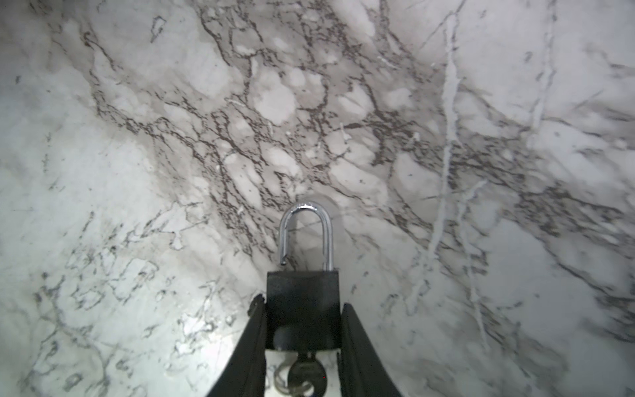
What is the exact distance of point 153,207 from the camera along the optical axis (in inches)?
4.62

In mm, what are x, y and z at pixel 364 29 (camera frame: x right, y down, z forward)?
(33, -87, 128)

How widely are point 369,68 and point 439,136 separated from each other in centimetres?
5.2

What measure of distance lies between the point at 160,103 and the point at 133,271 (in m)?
0.09

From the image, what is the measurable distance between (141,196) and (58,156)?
5.3 centimetres

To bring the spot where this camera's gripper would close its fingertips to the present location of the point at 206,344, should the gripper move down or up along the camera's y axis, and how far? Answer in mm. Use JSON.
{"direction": "down", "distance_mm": 20}

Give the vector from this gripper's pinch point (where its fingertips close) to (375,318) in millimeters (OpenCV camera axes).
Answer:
(34, 8, 14)

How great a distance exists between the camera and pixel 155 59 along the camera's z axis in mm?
128

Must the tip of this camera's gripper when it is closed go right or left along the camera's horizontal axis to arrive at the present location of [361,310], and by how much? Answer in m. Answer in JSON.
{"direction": "right", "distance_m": 0.027}

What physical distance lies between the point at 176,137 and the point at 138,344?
10.0cm

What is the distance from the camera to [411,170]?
118 mm

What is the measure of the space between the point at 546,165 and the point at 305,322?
0.14 metres

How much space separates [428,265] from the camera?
111 mm

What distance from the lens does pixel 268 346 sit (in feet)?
0.23

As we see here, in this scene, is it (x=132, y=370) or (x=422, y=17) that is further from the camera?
(x=422, y=17)

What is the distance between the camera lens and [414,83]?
12.4 cm

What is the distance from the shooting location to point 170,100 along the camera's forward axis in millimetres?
125

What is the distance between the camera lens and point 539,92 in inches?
4.80

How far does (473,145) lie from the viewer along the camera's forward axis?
4.68 inches

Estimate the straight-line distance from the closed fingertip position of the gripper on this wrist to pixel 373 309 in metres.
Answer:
0.04

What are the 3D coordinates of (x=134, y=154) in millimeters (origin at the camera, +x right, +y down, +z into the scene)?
(-95, -18, 121)

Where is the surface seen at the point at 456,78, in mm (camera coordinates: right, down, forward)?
(83, -59, 124)

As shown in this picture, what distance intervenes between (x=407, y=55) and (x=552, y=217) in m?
0.11
